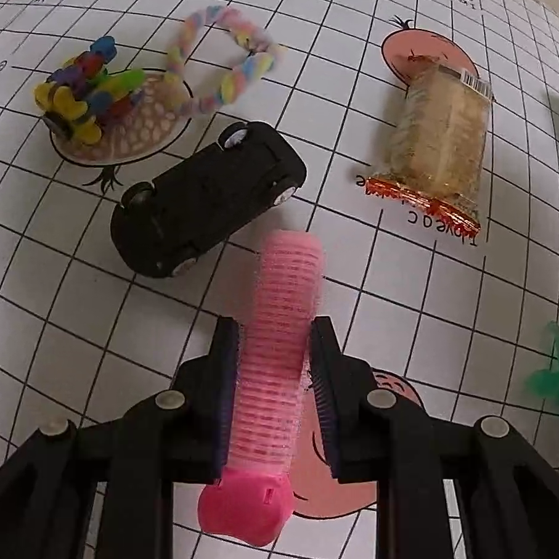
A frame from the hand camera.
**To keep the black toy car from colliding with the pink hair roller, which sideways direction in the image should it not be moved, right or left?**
right

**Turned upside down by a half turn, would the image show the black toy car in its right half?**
yes

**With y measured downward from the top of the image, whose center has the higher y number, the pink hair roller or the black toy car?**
the pink hair roller

